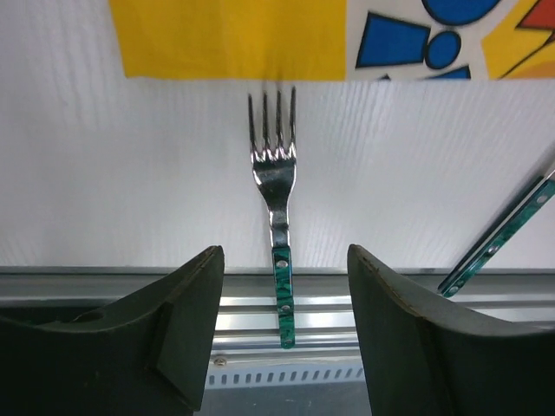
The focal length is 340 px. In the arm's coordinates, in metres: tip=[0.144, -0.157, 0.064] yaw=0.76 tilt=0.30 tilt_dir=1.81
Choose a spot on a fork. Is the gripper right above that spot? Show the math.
Fork: at (276, 173)
Spot straight below the gripper: (271, 191)
Gap right in the image ≈ 0.003 m
Gap up in the image ≈ 0.010 m
Image right, in the arm's axes = (cos(yaw), sin(yaw)) = (cos(0.76), sin(0.76)) = (0.725, 0.689)
Image up, in the arm's axes = (-sin(yaw), cos(yaw)) = (-0.689, 0.725)
Move = gap right × image right + gap up × image up = 0.003 × (0.725, 0.689) + 0.010 × (-0.689, 0.725) = (-0.005, 0.009) m
New position = tip + move = (0.144, -0.157) + (-0.005, 0.009) = (0.139, -0.148) m
Distance to move = √((-0.005)² + 0.009²) = 0.010 m
Lined up (within 0.02 m)? 0.010 < 0.02, so yes
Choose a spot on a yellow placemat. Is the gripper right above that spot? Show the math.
Yellow placemat: at (234, 35)
Spot straight below the gripper: (271, 191)
Gap right in the image ≈ -0.013 m
Gap up in the image ≈ 0.079 m
Image right, in the arm's axes = (cos(yaw), sin(yaw)) = (cos(0.76), sin(0.76)) = (0.725, 0.689)
Image up, in the arm's axes = (-sin(yaw), cos(yaw)) = (-0.689, 0.725)
Move = gap right × image right + gap up × image up = -0.013 × (0.725, 0.689) + 0.079 × (-0.689, 0.725) = (-0.064, 0.048) m
New position = tip + move = (0.144, -0.157) + (-0.064, 0.048) = (0.080, -0.109) m
Distance to move = √((-0.064)² + 0.048²) = 0.080 m
Lined up (within 0.02 m)? 0.080 ≥ 0.02, so no
